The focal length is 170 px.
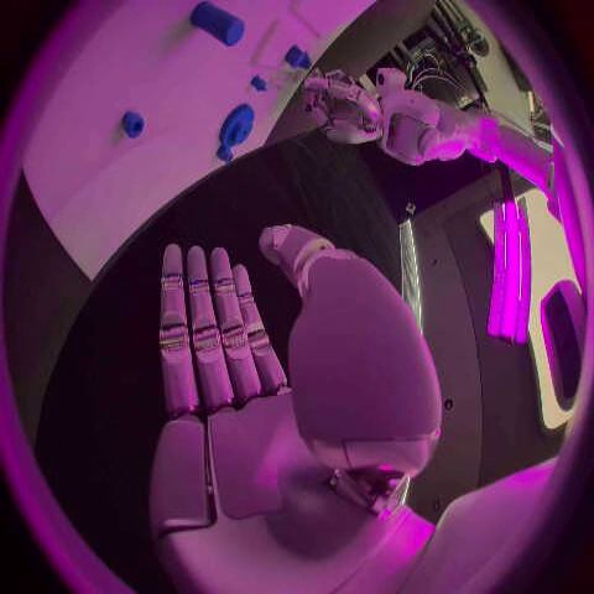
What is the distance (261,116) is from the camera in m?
0.23

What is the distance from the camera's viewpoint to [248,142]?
0.27 meters

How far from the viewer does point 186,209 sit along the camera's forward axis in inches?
8.37

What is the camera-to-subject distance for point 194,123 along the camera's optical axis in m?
0.12

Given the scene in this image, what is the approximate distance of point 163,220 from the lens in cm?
18.6

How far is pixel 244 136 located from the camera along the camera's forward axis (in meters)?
0.20

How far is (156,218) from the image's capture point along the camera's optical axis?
6.94 inches

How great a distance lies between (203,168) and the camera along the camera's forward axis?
20.7 centimetres

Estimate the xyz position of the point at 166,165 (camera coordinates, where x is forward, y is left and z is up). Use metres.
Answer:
(0.133, 0.142, 0.116)

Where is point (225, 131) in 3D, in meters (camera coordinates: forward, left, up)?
(0.172, 0.090, 0.174)

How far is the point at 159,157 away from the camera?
11.4 centimetres
